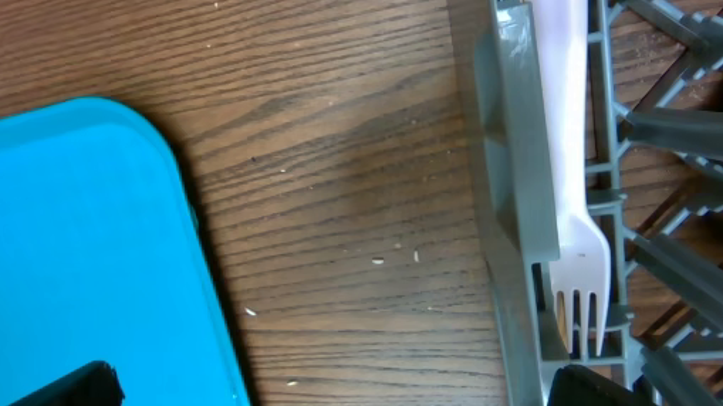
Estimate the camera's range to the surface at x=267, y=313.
26 cm
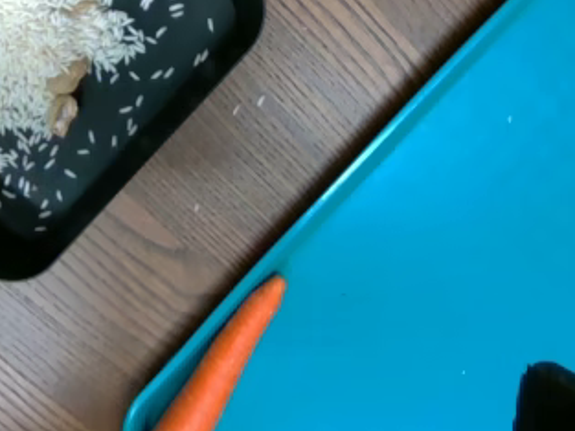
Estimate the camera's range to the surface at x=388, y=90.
32 cm
